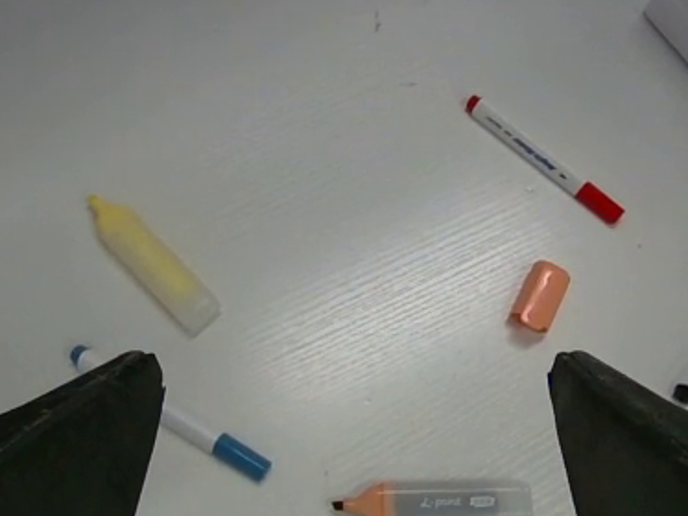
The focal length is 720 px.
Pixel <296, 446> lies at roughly 37.8 cm from the camera.
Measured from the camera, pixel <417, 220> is 43.7 cm away.
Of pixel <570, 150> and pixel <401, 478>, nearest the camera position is pixel <401, 478>.
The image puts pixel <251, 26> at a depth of 48.9 cm.
